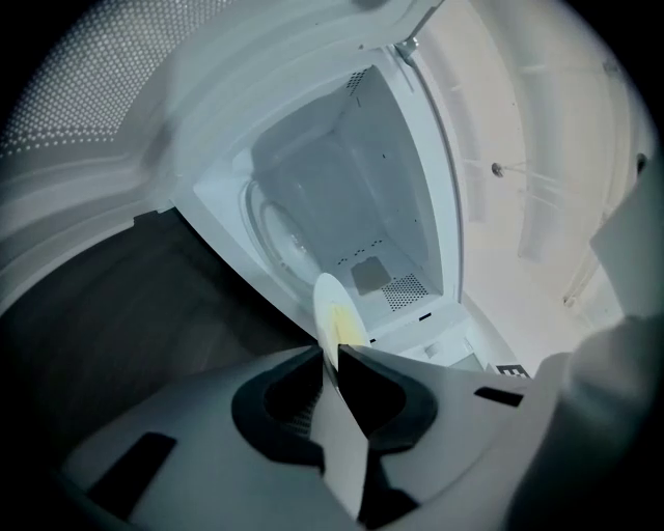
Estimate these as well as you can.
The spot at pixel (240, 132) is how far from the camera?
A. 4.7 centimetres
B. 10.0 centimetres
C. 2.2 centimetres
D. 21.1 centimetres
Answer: B
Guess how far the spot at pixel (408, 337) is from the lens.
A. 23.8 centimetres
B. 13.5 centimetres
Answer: A
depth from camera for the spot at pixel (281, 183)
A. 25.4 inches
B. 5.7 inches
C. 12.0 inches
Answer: C
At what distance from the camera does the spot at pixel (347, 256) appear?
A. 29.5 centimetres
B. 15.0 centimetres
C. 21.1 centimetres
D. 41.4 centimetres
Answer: D
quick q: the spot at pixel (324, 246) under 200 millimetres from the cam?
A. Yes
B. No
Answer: B
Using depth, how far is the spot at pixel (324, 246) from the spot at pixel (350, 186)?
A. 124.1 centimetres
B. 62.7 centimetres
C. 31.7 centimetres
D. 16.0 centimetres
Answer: D
